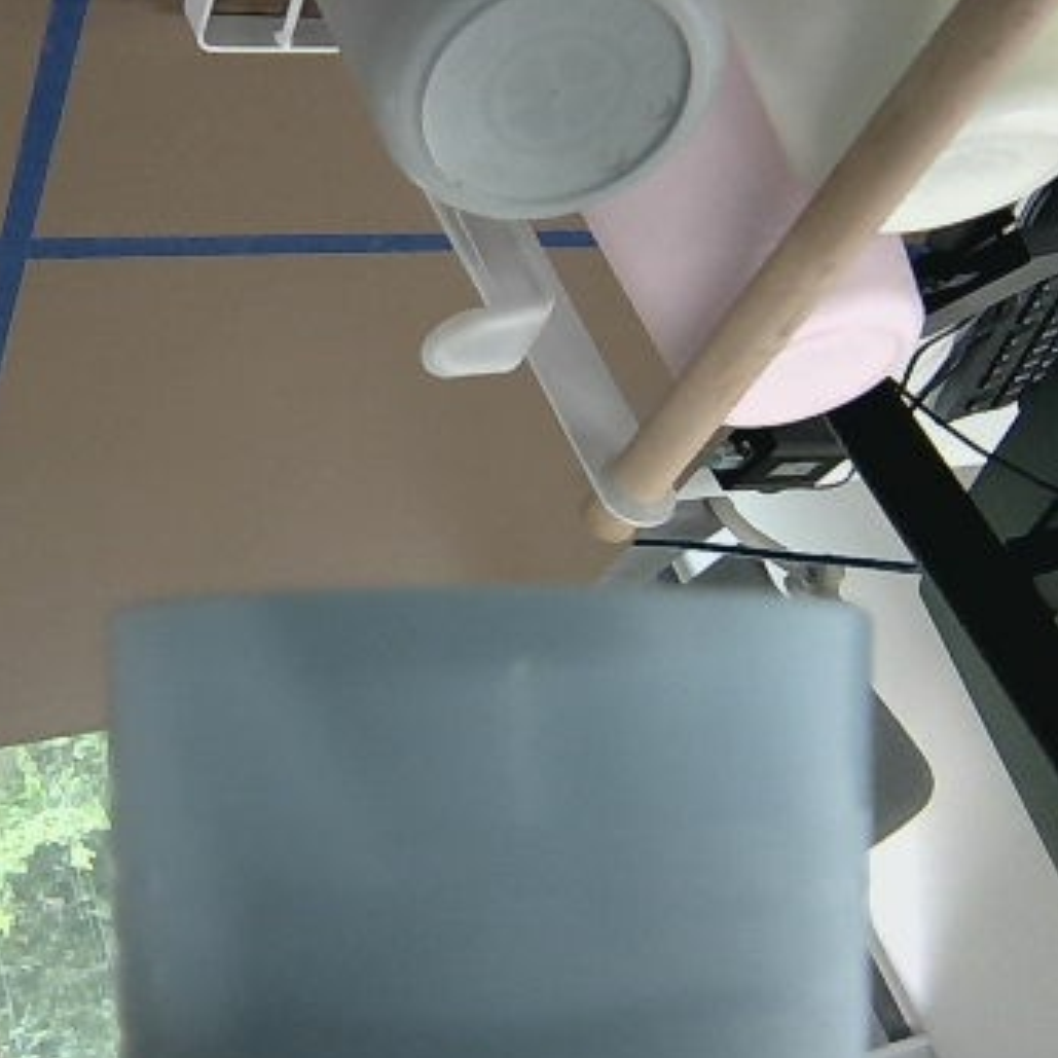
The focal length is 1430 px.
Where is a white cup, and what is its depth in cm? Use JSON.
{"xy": [488, 871], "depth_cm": 10.3}
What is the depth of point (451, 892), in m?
0.10
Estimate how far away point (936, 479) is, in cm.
74.4
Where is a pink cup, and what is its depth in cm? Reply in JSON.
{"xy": [695, 226], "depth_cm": 32.0}
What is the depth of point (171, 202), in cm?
45.7
